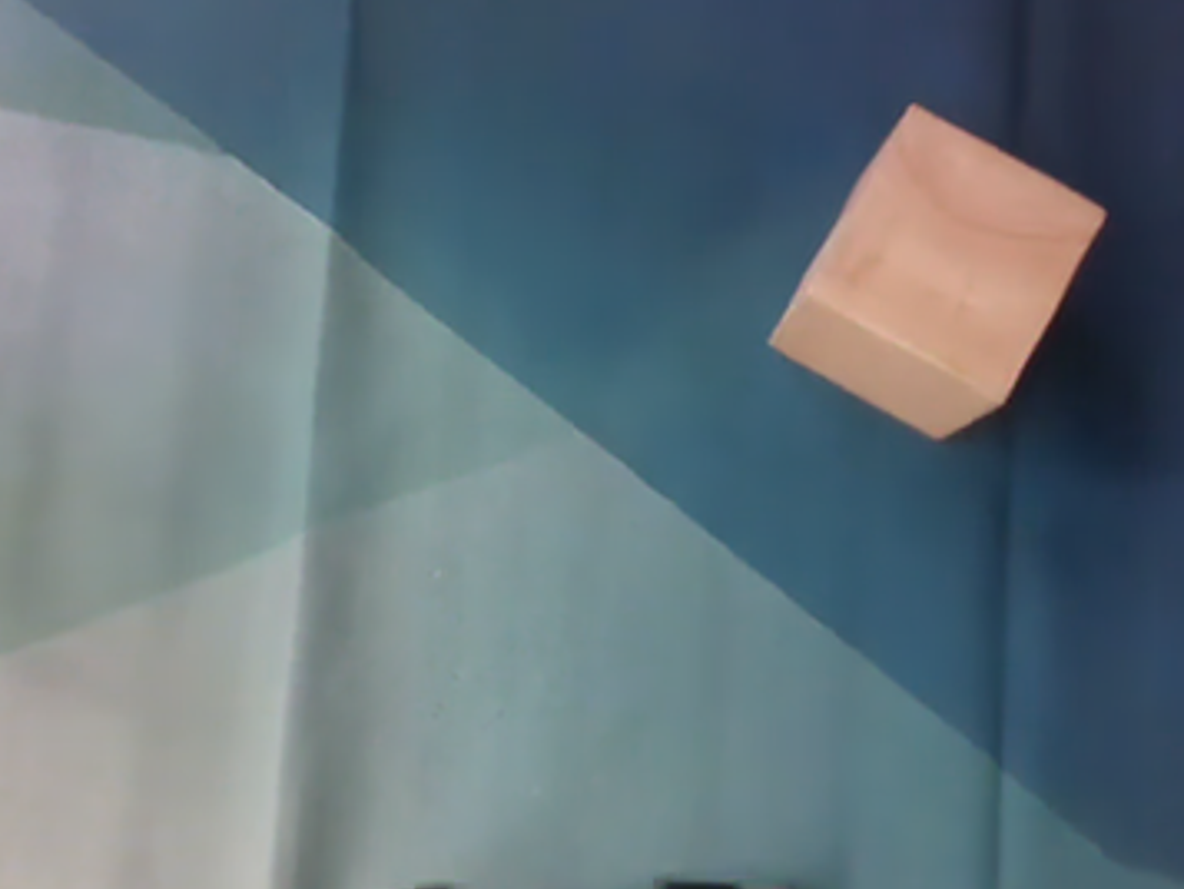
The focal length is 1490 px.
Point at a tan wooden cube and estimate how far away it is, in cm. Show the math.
Pixel: (953, 253)
Opposite edges: (869, 403), (1006, 156)
Size in the image = √((1006 − 869)² + (403 − 156)²) = 282 px
Physical size ≈ 7.8 cm
Distance from the camera = focal length × physical size / size in the image = 1490 × 7.8 / 282 = 41.2 cm
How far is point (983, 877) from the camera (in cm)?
43.0
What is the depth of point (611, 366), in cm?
44.5
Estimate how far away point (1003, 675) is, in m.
0.438
